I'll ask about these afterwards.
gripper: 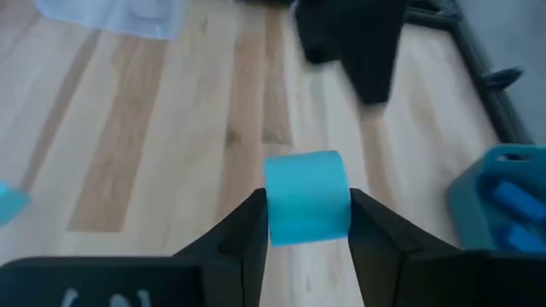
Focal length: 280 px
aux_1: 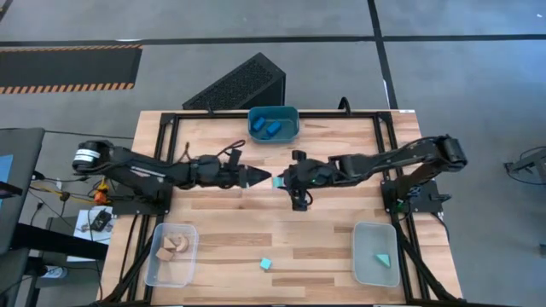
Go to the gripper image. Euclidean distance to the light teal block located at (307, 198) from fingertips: 1.1 centimeters
